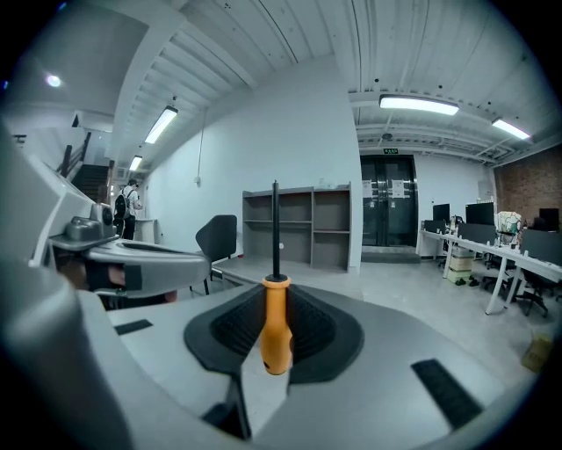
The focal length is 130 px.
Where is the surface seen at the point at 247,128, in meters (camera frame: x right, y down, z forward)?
(-0.367, -1.041, 1.283)

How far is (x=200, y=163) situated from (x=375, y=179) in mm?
3896

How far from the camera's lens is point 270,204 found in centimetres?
117.7

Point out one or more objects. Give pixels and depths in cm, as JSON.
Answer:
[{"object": "screwdriver", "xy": [274, 330], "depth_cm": 9.8}]

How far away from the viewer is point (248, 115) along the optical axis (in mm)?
1274

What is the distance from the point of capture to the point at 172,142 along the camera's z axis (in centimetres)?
226.0

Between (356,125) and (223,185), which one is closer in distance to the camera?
(223,185)

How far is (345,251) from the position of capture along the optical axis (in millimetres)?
927

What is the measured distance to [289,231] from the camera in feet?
3.693

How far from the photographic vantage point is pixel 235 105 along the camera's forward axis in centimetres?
136.5

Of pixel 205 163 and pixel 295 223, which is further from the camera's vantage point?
pixel 205 163

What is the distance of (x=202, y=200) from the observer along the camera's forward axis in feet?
5.494

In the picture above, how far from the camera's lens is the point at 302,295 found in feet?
0.285

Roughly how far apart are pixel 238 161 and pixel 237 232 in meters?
0.781

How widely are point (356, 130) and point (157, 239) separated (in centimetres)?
538.1

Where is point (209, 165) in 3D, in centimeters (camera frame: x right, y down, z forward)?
(-95.1, -75.9, 158.7)

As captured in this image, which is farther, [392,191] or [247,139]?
[392,191]

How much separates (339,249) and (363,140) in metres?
3.229
